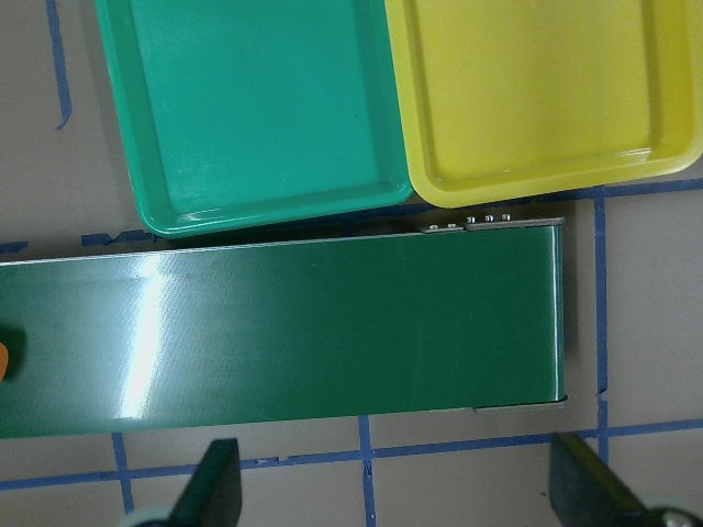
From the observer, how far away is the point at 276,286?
412 millimetres

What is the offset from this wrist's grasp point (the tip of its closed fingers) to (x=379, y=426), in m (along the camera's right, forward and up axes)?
(0.014, 0.344, -0.103)

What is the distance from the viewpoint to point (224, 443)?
141mm

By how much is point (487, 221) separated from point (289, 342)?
0.192 meters

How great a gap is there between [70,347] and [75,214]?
0.130 meters

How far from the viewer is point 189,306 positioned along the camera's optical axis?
415 millimetres

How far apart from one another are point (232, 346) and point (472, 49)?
1.087ft

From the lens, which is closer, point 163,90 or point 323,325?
point 323,325

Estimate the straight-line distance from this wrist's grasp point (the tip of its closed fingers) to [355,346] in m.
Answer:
0.259

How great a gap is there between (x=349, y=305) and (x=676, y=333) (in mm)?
325

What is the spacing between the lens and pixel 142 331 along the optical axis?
419mm

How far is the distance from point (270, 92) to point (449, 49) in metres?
0.164

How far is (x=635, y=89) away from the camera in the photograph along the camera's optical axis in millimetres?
457

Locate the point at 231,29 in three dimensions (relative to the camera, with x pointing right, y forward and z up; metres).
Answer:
(-0.108, 0.450, 0.207)

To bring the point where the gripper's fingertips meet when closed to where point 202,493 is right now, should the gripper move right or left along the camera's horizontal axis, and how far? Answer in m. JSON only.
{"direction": "left", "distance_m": 0.046}

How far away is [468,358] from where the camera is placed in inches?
16.52

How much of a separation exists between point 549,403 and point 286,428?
0.813 feet

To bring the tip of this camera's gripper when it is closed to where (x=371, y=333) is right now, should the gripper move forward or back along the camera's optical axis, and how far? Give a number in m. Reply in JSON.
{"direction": "forward", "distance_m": 0.257}

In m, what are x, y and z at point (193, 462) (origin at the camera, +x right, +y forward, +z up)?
(-0.160, 0.511, -0.200)

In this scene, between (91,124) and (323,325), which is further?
(91,124)

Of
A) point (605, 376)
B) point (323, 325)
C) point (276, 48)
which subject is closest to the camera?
point (323, 325)

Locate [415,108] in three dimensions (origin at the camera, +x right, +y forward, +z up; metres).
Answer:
(0.052, 0.433, 0.132)

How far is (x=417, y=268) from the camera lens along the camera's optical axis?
41.0 cm

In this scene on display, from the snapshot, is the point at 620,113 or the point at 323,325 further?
the point at 620,113

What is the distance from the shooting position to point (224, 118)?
0.461m

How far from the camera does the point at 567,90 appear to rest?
458mm

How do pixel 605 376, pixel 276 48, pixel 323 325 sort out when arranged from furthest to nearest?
pixel 605 376 > pixel 276 48 > pixel 323 325
